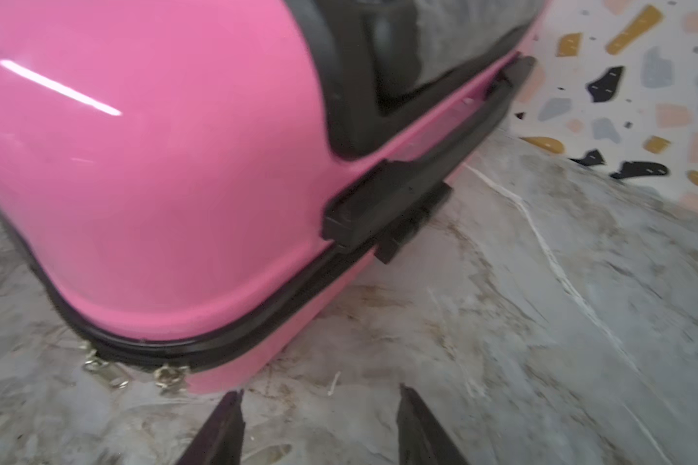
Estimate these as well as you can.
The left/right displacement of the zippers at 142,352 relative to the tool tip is 2.9 in to the left.
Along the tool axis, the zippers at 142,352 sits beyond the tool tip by 1.4 in.
